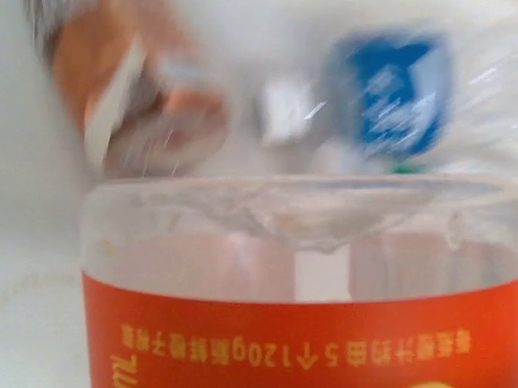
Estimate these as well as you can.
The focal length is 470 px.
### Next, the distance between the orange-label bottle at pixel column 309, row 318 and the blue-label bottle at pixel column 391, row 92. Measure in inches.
7.4

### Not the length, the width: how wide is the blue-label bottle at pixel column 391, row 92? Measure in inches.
2.4

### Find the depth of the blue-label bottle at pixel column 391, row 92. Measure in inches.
8.5

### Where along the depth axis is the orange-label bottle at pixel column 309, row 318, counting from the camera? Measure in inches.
2.0

